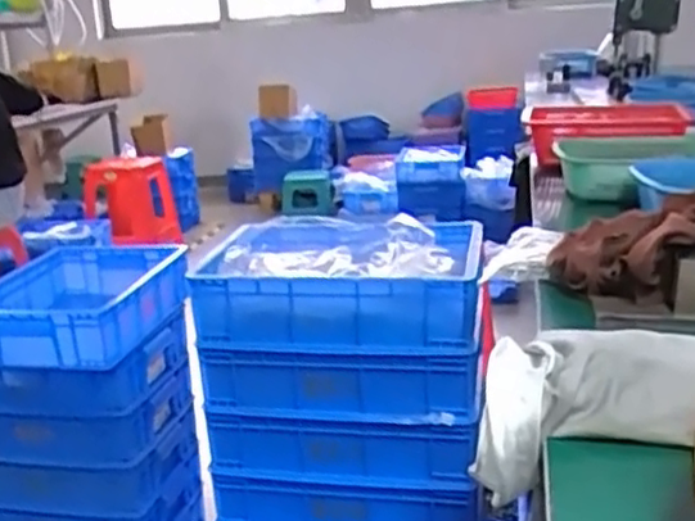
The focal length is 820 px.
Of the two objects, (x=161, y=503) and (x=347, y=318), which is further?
(x=161, y=503)

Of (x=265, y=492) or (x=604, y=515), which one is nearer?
(x=604, y=515)

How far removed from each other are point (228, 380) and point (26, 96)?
1932 millimetres

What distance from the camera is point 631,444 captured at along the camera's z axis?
59.9 centimetres

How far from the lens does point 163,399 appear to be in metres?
1.57

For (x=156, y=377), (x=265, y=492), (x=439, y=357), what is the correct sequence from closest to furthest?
(x=439, y=357)
(x=265, y=492)
(x=156, y=377)

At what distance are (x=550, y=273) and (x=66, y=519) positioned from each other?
3.369ft

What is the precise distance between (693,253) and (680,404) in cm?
22.9

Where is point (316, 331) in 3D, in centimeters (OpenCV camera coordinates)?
(-4.3, 9.8, 113.6)

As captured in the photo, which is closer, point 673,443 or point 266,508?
point 673,443

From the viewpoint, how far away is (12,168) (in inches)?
102.46

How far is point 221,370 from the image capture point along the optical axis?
3.852ft

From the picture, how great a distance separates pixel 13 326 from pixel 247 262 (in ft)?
1.33

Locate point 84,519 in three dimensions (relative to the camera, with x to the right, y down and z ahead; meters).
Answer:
(-0.480, 0.472, 1.482)

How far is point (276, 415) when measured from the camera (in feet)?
3.85

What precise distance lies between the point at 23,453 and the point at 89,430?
14.3 centimetres

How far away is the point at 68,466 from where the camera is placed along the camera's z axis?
1430 millimetres

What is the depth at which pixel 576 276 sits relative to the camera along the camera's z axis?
0.89 meters

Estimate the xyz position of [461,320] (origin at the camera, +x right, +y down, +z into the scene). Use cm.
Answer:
(15.0, 7.9, 109.2)

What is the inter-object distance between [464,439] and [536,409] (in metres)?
0.54

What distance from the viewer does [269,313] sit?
3.737 feet

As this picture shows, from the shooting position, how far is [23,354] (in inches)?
52.77

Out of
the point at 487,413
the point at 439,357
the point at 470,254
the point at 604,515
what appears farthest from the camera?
the point at 470,254
